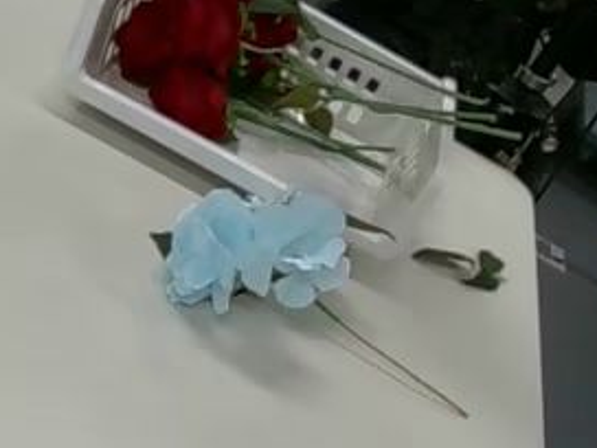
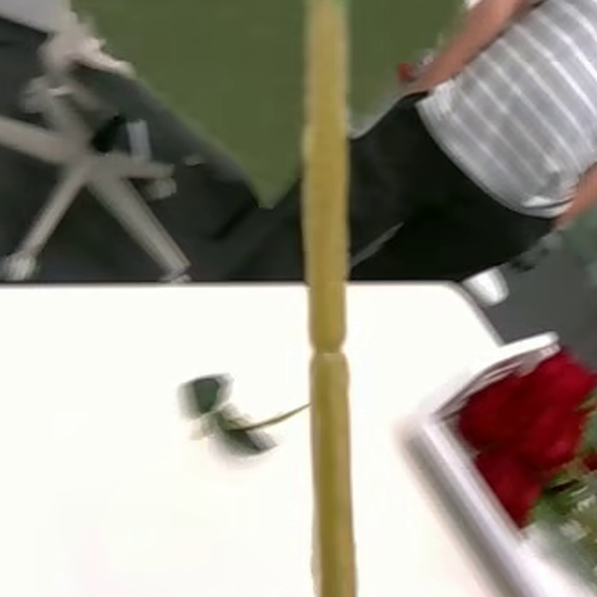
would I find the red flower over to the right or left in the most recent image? right
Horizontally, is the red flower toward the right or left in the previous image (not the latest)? left
